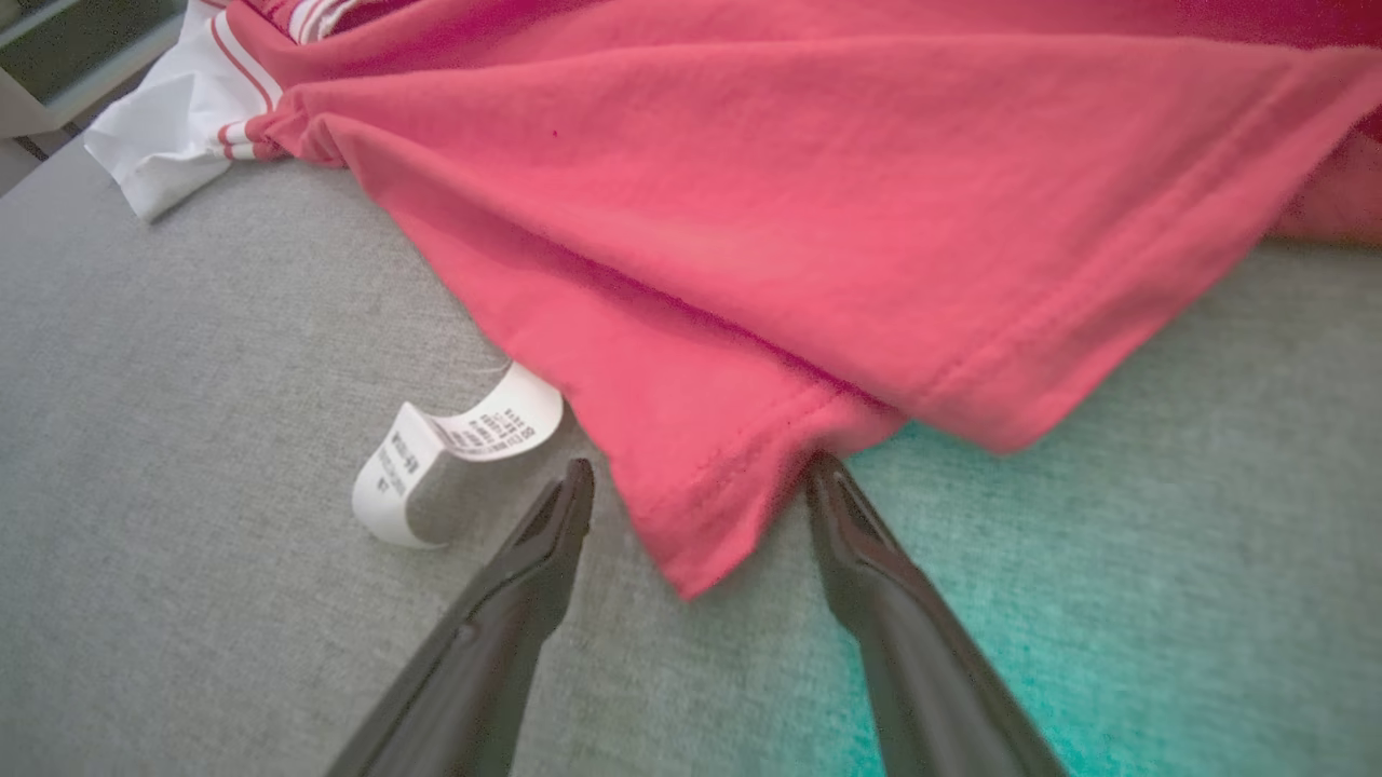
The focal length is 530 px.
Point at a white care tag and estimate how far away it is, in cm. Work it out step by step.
Location: (511, 422)
Edges: (368, 529), (526, 369)
Size in the image = sqrt((526 - 368)^2 + (529 - 369)^2) = 225 px
Actual size: about 4.7 cm
Depth = focal length * actual size / size in the image = 530 * 4.7 / 225 = 11.1 cm
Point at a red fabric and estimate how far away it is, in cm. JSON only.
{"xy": [813, 219], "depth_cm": 11.1}
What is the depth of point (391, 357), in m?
0.14
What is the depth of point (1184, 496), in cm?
8.5
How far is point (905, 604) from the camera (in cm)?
7.2
